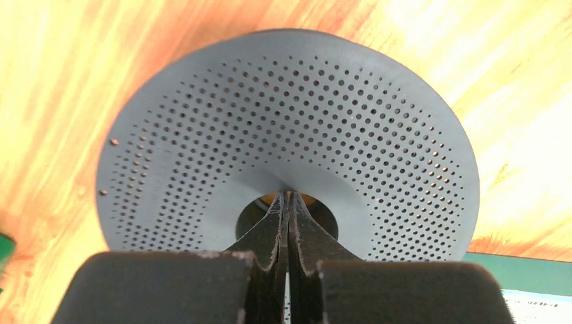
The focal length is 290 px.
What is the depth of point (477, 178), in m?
0.139
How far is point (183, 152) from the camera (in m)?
0.132
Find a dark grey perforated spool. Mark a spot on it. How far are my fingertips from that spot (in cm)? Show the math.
Where the fingertips would meet: at (288, 199), depth ≈ 14.9 cm
Dark grey perforated spool: at (287, 109), depth ≈ 12.4 cm
Ahead = object depth - fingertip depth = 12.4 - 14.9 = -2.5 cm
Right of the fingertips ≈ 0.0 cm
Down from the fingertips ≈ -4.1 cm
Total distance = sqrt(ahead^2 + right^2 + down^2) = sqrt((-2.5)^2 + 0.0^2 + (-4.1)^2) = 4.8 cm
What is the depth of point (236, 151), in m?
0.132
